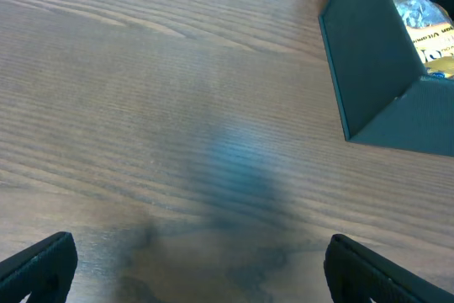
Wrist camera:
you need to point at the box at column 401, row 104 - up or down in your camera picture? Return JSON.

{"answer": "up"}

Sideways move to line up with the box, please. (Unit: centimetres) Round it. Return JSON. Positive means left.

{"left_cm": -15}

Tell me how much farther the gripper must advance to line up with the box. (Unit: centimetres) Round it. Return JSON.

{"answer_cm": 12}

